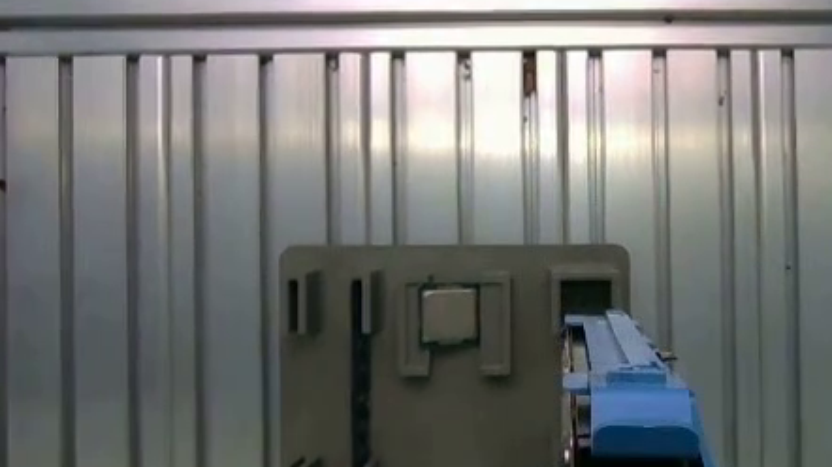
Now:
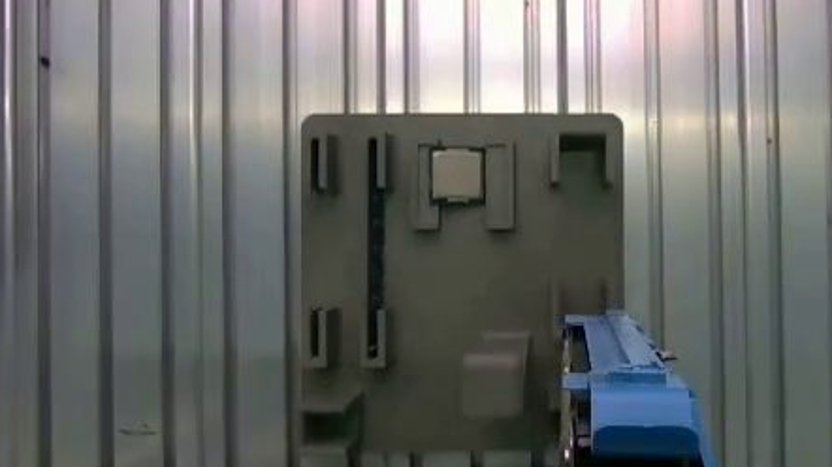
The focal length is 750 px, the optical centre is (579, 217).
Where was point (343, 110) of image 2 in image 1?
[325, 241]
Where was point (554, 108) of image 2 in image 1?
[554, 237]
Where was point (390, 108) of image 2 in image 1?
[377, 239]
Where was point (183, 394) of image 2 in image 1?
out of view
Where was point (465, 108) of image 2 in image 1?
[459, 238]
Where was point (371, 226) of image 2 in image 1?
[356, 370]
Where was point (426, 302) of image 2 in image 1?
[416, 450]
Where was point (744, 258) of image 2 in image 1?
[761, 397]
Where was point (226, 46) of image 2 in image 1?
[198, 169]
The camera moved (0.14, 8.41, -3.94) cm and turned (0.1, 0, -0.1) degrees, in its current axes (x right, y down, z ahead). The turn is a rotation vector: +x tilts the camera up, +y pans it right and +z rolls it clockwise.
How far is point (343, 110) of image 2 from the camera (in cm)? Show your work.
Same point in image 1: (325, 241)
Lens distortion: small
Corrected for the turn = (325, 241) rotated by (-0.1, 0, 0.1) degrees = (325, 242)
Parallax in y = 242 - 110 = 132 px
Pixels from centre = 242 - 217 = 25 px
Depth = (focal length · move down - pixels from centre · move ahead) / parallax = (750 · 8.41 - 25 · (-3.94)) / 132 = (6307.5 - (-98.5)) / 132 = 6406 / 132 = 48.5 cm
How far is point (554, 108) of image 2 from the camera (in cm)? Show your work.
Same point in image 1: (554, 237)
Lens distortion: small
Corrected for the turn = (554, 237) rotated by (-0.1, 0, 0.1) degrees = (554, 238)
Parallax in y = 238 - 108 = 130 px
Pixels from centre = 238 - 217 = 21 px
Depth = (focal length · move down - pixels from centre · move ahead) / parallax = (750 · 8.41 - 21 · (-3.94)) / 130 = (6307.5 - (-82.74)) / 130 = 6390.24 / 130 = 49.2 cm
